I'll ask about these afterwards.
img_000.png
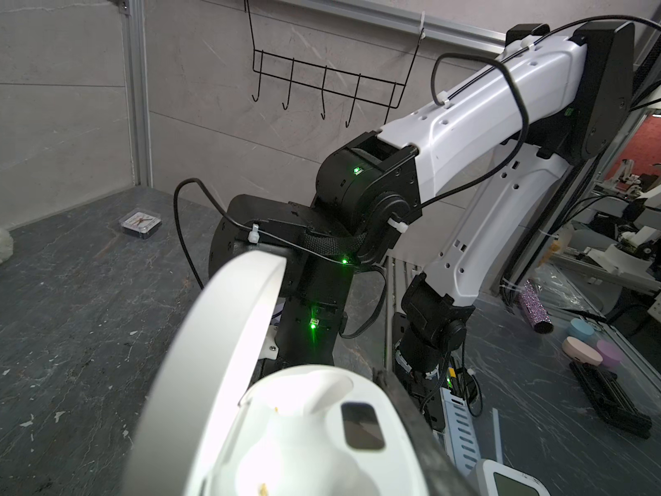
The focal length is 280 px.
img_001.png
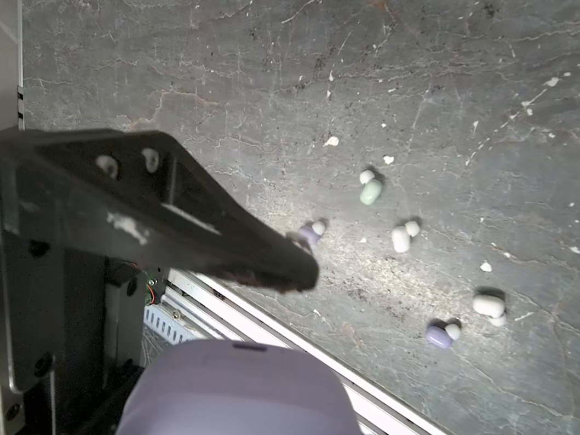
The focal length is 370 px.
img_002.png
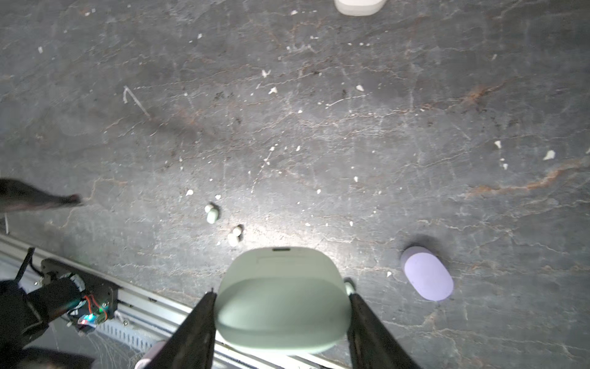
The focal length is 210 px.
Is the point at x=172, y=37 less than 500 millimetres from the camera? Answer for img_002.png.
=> yes
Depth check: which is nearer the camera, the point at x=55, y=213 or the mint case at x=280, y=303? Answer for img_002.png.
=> The mint case at x=280, y=303 is nearer.
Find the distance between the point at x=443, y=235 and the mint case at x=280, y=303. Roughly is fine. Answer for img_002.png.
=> About 265 millimetres apart.
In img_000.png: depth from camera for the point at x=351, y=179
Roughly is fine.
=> Looks like 213 millimetres.
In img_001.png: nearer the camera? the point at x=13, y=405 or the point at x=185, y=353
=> Should be the point at x=185, y=353.
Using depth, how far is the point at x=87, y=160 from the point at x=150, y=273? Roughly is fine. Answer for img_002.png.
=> My estimate is 231 millimetres.
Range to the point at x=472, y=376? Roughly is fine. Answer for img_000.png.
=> Roughly 484 millimetres.
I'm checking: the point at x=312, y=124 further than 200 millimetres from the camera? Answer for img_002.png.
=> yes
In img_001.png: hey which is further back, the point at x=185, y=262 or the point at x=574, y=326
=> The point at x=574, y=326 is farther.
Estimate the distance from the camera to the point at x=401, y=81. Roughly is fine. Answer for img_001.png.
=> Depth: 320 millimetres.
